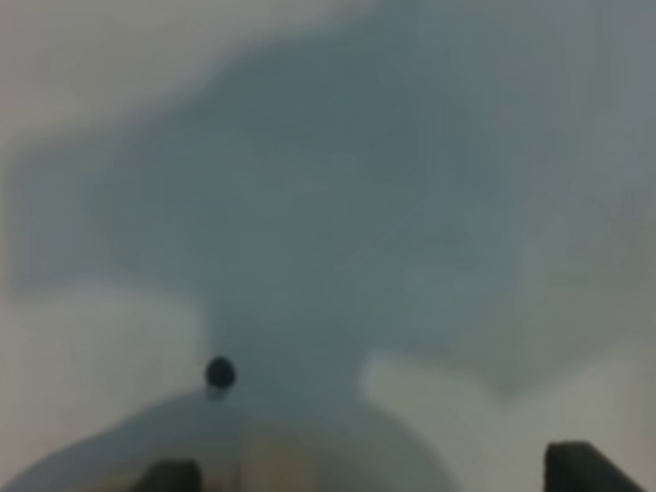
So how far away from us is the spot at pixel x=452, y=83 in this picture? In cm, please. Digits only.
16.6
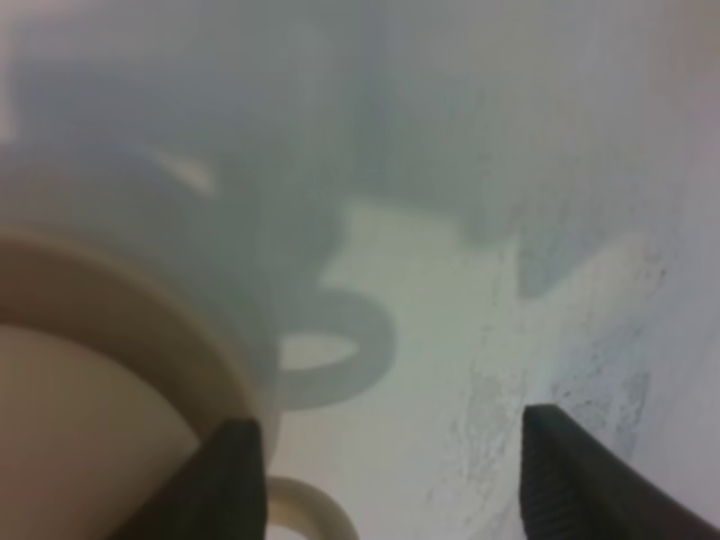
So how far away from us is the spot at pixel x=417, y=459 in this picture? In cm, please. Digits only.
16.8
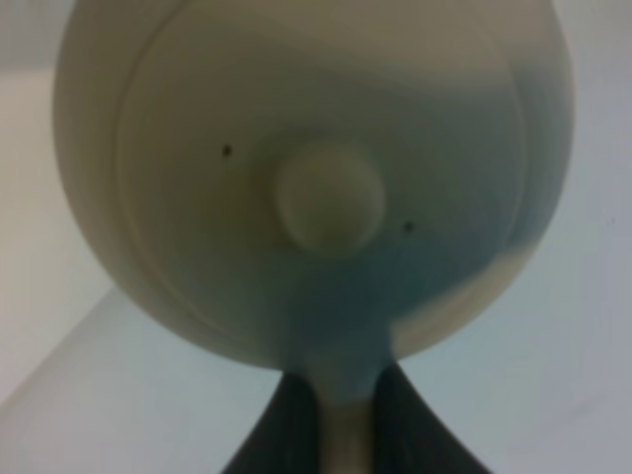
So how far away from us is the spot at pixel x=409, y=425 in this picture? In cm, please. Digits only.
9.1
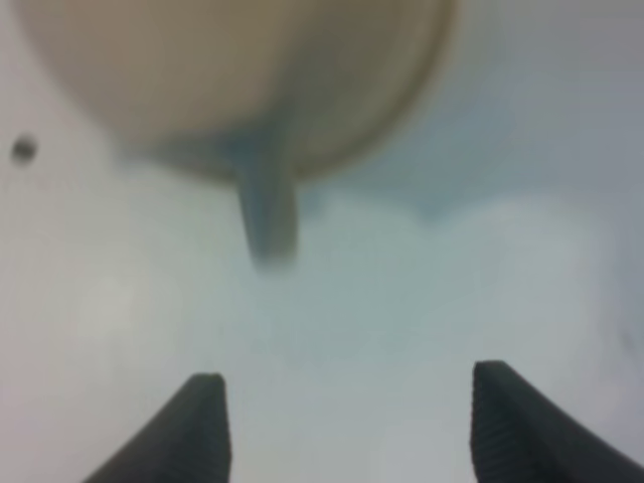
So how far away from us is the teapot at x=232, y=70 in this picture? In cm, please. Digits only.
16.5
